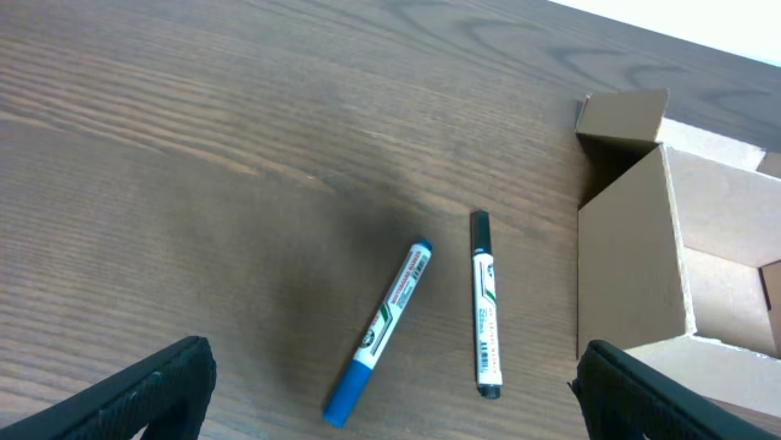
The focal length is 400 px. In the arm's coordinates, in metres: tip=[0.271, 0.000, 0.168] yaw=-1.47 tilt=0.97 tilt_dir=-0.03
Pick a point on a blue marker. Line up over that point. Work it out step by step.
Blue marker: pixel (354, 383)
Going straight down, the gripper lands at: (337, 405)
Offset right in the picture ≈ 0.009 m
Offset up in the picture ≈ 0.013 m
Picture right, in the arm's axes = (cos(yaw), sin(yaw)) = (cos(-1.47), sin(-1.47)) = (0.101, -0.995)
Picture up, in the arm's axes = (-sin(yaw), cos(yaw)) = (0.995, 0.101)
Move = offset right * picture right + offset up * picture up = 0.009 * (0.101, -0.995) + 0.013 * (0.995, 0.101) = (0.014, -0.008) m
New position = tip + move = (0.271, 0.000) + (0.014, -0.008) = (0.285, -0.008) m
Length of the move = sqrt(0.014^2 + (-0.008)^2) = 0.016 m
Lined up before moving (within 0.02 m)? 0.016 < 0.02, so yes
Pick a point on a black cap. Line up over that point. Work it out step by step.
Black cap: pixel (481, 225)
Going straight down, the gripper lands at: (337, 405)
Offset right in the picture ≈ 0.104 m
Offset up in the picture ≈ 0.134 m
Picture right, in the arm's axes = (cos(yaw), sin(yaw)) = (cos(-1.47), sin(-1.47)) = (0.101, -0.995)
Picture up, in the arm's axes = (-sin(yaw), cos(yaw)) = (0.995, 0.101)
Move = offset right * picture right + offset up * picture up = 0.104 * (0.101, -0.995) + 0.134 * (0.995, 0.101) = (0.144, -0.090) m
New position = tip + move = (0.271, 0.000) + (0.144, -0.090) = (0.415, -0.090) m
Length of the move = sqrt(0.144^2 + (-0.090)^2) = 0.170 m
Lined up before moving (within 0.02 m)? 0.170 >= 0.02, so no
